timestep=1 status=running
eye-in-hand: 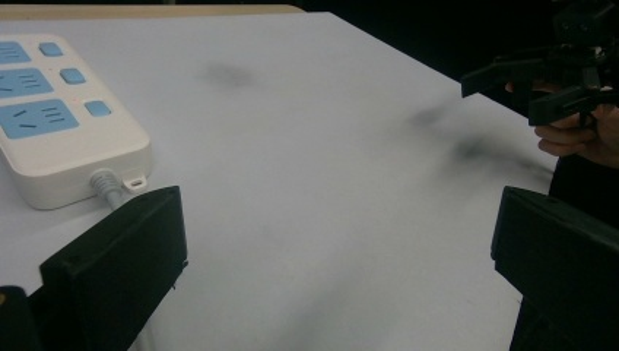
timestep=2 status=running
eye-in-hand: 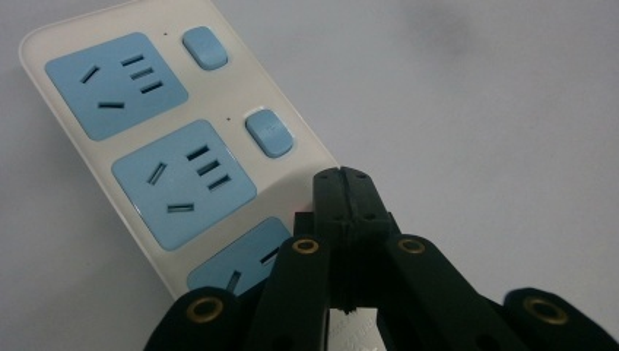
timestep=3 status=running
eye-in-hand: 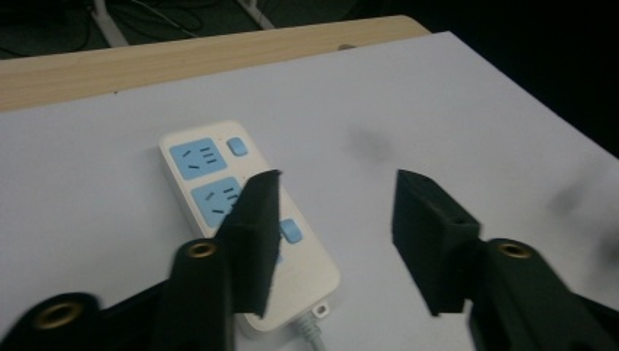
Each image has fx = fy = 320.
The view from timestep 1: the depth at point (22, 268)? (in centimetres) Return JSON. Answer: {"value_cm": 15.7}
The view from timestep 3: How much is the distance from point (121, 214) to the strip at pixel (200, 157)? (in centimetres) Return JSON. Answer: {"value_cm": 7.0}
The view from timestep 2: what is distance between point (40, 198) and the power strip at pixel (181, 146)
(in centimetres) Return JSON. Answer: {"value_cm": 6.1}
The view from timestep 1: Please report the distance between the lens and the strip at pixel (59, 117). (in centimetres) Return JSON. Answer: {"value_cm": 19.7}
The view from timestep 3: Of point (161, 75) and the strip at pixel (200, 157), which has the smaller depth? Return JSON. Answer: {"value": "strip at pixel (200, 157)"}
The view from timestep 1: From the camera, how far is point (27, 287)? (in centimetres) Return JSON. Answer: {"value_cm": 14.9}
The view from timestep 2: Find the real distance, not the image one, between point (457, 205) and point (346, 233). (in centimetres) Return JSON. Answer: {"value_cm": 10.8}
